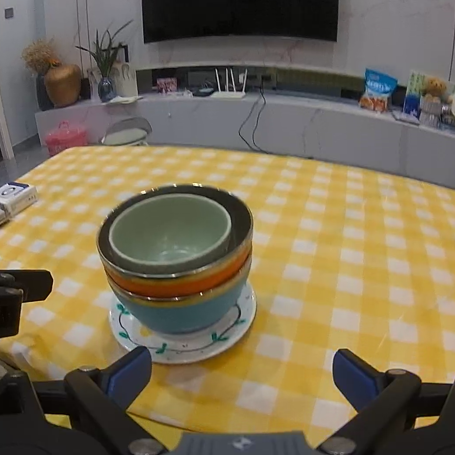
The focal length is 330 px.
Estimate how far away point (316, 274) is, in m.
0.368
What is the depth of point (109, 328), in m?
0.303
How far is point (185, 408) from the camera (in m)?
0.243
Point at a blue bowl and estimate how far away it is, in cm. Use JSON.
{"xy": [171, 316], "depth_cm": 23.0}
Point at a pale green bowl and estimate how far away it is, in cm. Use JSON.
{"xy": [169, 233], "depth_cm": 27.4}
